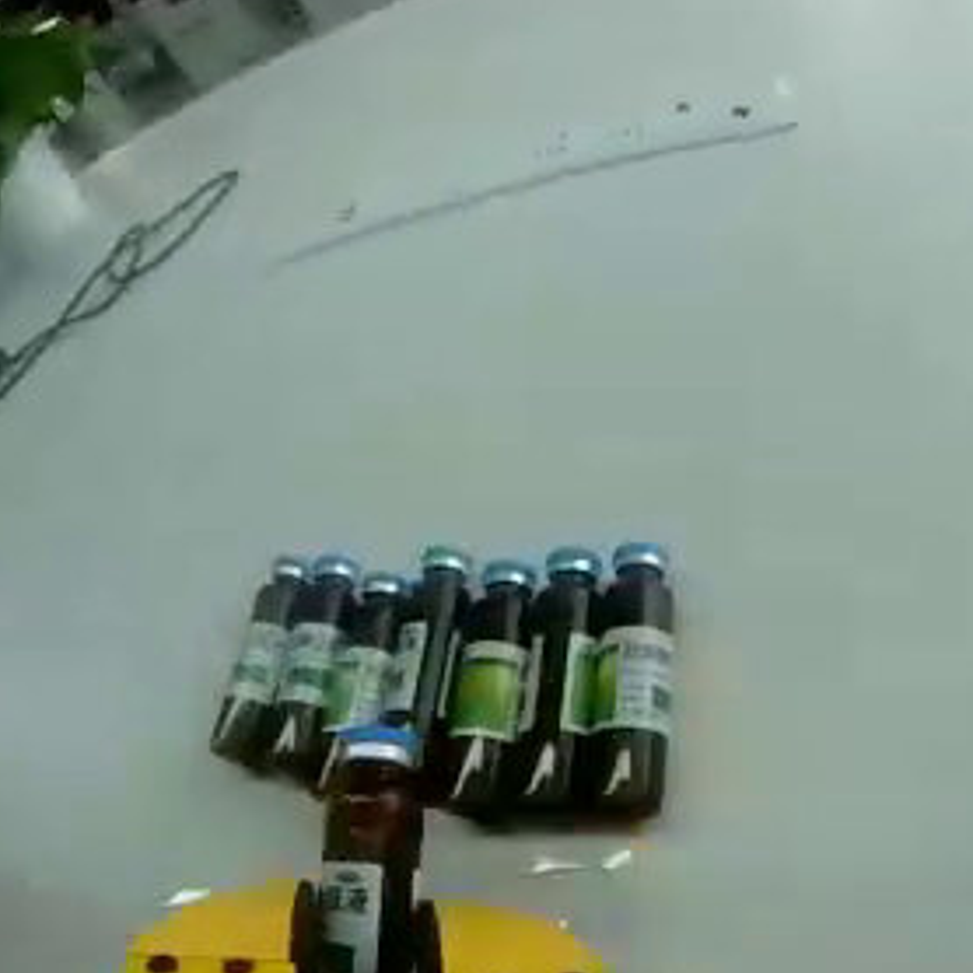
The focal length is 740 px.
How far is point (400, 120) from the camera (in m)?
0.455
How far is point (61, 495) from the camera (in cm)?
38.1
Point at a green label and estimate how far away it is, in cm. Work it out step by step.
Location: (495, 670)
Opposite edges: (481, 736), (494, 643)
Size in the image = √((494 − 481)² + (736 − 643)²) = 94 px
Actual size ≈ 2.3 cm
Depth = focal length × actual size / size in the image = 740 × 2.3 / 94 = 18.1 cm
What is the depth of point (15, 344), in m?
0.602
